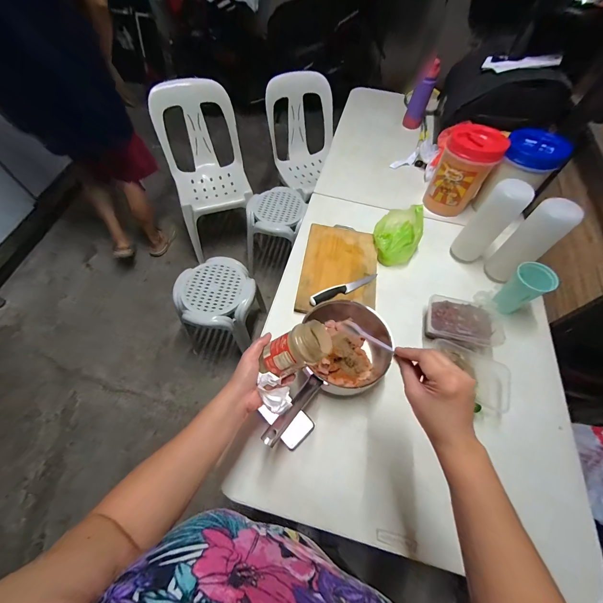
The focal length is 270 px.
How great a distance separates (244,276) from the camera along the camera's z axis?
1113mm

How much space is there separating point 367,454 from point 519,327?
1.744 ft

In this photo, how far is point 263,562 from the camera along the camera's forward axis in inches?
9.11

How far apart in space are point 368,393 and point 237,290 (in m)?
0.67

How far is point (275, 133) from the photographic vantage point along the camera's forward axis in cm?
141.8

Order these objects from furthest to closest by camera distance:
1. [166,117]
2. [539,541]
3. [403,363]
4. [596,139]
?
[166,117] → [596,139] → [539,541] → [403,363]

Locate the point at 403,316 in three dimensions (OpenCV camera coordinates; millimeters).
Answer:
(288, 41, 759)

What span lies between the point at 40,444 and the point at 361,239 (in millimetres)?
1611

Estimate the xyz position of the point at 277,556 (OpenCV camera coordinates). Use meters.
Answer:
(-0.022, 0.229, 0.241)

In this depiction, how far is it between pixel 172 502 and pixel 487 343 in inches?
26.91

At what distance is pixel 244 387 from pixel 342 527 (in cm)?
34.0

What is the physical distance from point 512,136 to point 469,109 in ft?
0.58

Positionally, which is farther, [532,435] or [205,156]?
[205,156]

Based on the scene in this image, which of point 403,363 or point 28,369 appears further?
point 28,369

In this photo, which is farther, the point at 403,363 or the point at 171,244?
the point at 171,244

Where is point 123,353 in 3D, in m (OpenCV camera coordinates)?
(-0.913, 0.269, 1.378)

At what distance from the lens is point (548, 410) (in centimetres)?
62.1

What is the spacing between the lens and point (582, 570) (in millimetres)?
476

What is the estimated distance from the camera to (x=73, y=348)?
1.38m

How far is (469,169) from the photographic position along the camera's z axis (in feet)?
2.56

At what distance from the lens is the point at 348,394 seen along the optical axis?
0.60 metres

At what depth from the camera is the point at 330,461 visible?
0.56 metres

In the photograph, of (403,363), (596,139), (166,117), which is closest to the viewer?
(403,363)
